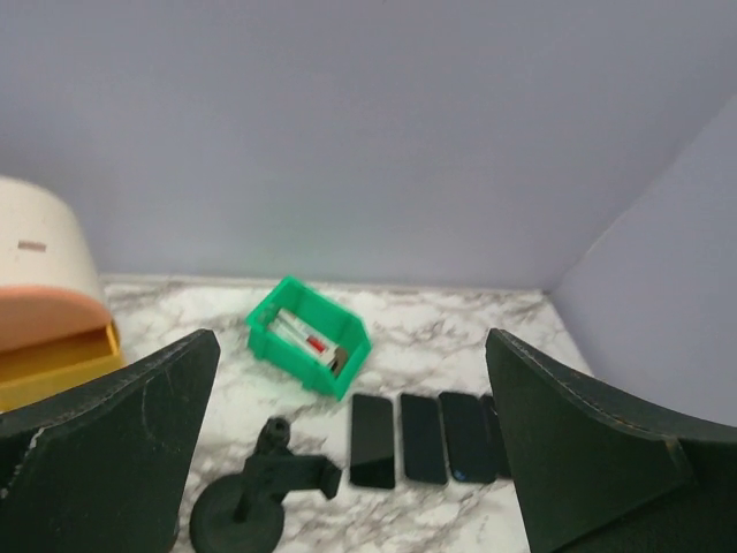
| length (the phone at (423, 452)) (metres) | 0.136 |
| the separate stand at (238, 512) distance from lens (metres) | 0.524 |
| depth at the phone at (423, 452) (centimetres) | 68.4 |
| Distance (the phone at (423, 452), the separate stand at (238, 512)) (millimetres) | 283 |
